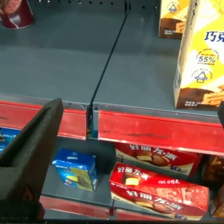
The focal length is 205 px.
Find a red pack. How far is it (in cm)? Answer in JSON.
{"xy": [159, 187], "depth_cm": 50.4}
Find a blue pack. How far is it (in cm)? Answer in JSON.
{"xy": [75, 171], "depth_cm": 54.7}
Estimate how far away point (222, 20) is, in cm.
17.2
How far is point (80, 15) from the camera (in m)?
0.437
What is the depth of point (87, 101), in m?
0.269
